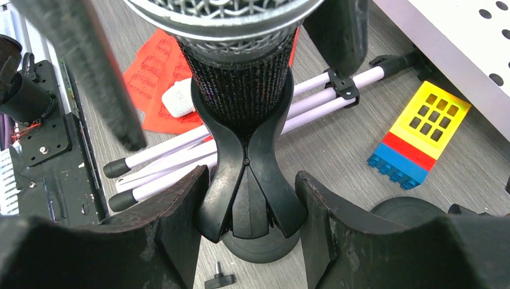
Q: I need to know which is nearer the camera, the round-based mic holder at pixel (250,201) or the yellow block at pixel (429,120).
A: round-based mic holder
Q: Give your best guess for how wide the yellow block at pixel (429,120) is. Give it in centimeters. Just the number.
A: 6.4
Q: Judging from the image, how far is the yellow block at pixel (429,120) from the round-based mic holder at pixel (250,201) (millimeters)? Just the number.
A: 314
